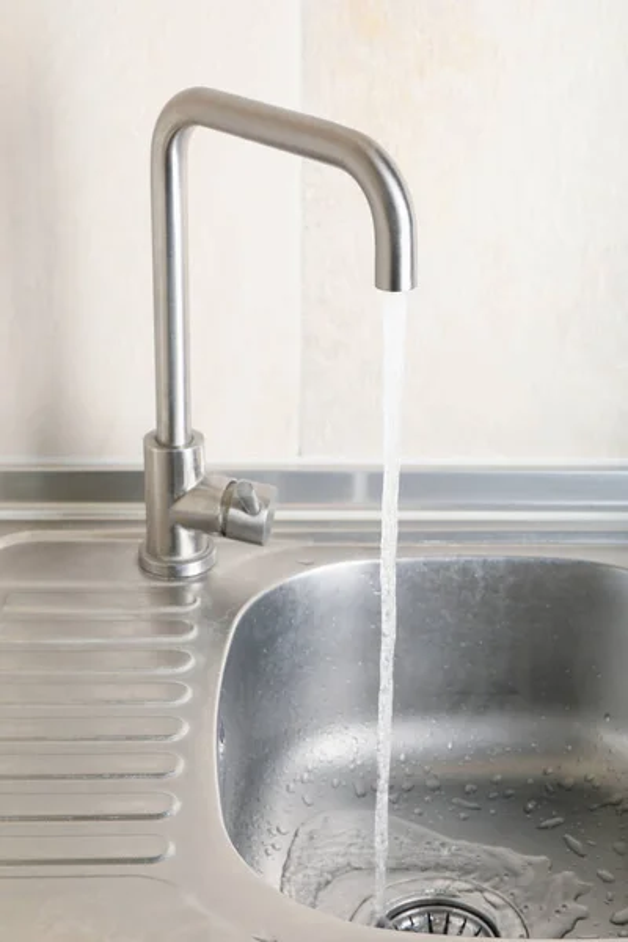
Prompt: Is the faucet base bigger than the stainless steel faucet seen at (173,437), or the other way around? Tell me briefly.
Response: Larger one: the stainless steel faucet.

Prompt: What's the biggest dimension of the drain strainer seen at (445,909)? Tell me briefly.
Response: close to 0.1 m

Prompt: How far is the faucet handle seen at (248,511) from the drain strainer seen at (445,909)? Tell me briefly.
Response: Somewhere around 0.3 m.

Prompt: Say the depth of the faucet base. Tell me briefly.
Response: Maybe 1.4 m.

